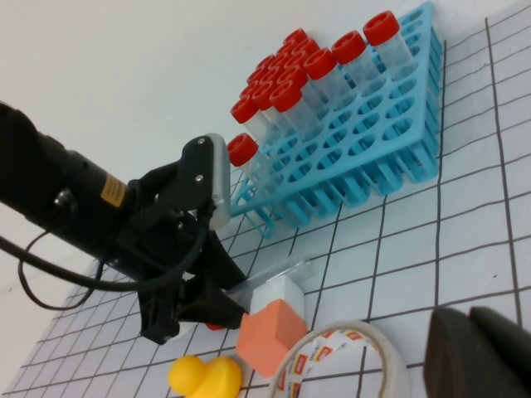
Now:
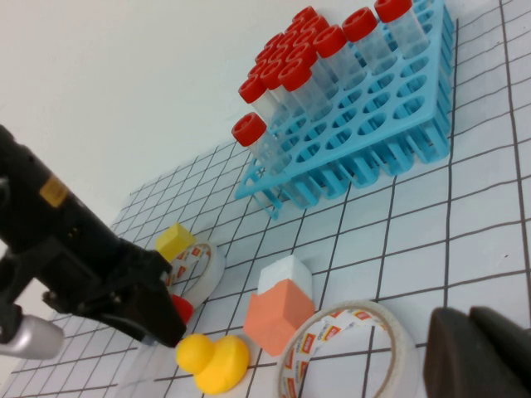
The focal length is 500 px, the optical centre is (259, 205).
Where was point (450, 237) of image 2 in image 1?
[440, 257]
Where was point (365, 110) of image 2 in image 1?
[355, 131]
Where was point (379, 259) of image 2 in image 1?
[370, 278]
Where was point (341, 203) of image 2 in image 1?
[332, 222]
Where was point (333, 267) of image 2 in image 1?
[324, 286]
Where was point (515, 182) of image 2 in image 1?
[503, 202]
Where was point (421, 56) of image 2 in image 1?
[409, 78]
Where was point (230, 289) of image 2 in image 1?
hidden
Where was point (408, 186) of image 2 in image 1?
[398, 206]
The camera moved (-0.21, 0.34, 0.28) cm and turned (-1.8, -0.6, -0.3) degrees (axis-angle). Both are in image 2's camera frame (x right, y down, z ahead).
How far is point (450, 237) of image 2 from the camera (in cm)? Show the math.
Match in image 1: (440, 257)
Lens distortion: small
With the camera's turn undone = (440, 257) rotated by (1.8, 0.6, 0.3) degrees = (445, 242)
Parallax in x = 445 - 450 = -5 px, too small to triangulate
Depth ≈ 33.5 cm
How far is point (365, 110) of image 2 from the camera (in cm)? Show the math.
Match in image 1: (355, 131)
Lens distortion: small
With the camera's turn undone = (355, 131) rotated by (1.8, 0.6, 0.3) degrees = (361, 115)
Parallax in y = 115 - 110 = 5 px, too small to triangulate
Depth ≈ 42.9 cm
